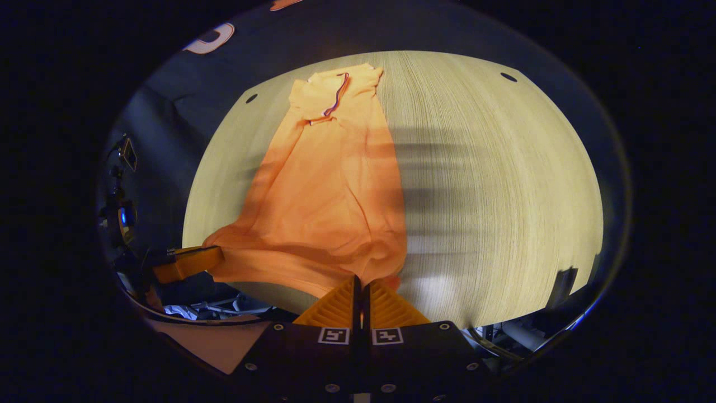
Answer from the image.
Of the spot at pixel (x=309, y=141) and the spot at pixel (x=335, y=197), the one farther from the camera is the spot at pixel (x=309, y=141).
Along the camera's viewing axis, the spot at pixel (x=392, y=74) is 29 cm out.
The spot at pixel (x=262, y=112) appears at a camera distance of 36 cm.
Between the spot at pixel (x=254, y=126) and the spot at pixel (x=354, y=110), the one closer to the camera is the spot at pixel (x=354, y=110).
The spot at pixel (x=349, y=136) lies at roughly 24 cm from the camera.
